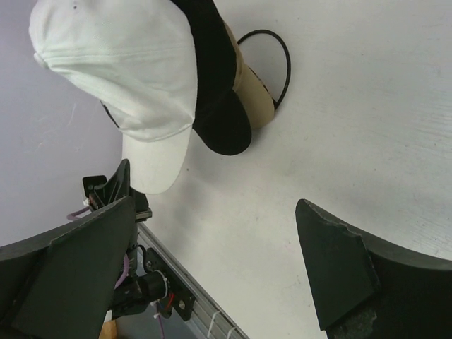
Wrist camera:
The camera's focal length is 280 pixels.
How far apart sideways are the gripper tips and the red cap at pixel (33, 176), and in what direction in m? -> Not in frame
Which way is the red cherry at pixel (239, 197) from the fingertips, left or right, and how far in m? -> Not in this picture
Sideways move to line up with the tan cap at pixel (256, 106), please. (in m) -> 0.044 metres to the right
